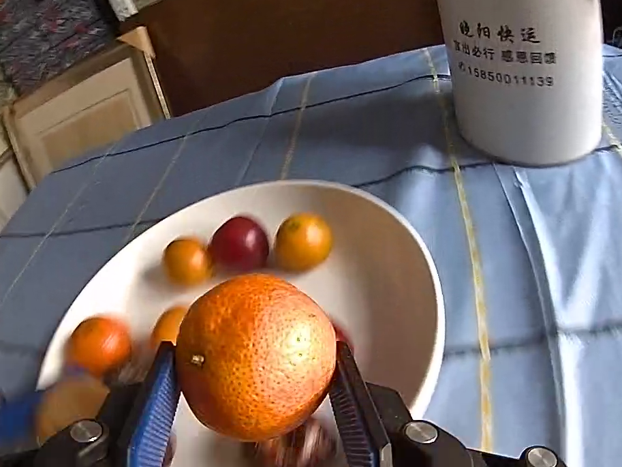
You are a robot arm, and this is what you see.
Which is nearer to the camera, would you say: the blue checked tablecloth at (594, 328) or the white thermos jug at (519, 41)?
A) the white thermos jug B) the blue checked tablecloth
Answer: B
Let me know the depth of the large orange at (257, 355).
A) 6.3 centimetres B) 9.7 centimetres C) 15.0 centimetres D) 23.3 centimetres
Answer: B
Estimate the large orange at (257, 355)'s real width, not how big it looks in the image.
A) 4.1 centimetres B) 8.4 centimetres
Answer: A
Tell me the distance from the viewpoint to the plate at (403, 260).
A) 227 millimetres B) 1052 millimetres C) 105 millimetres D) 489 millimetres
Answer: A
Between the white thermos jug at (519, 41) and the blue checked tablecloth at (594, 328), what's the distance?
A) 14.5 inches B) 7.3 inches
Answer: B
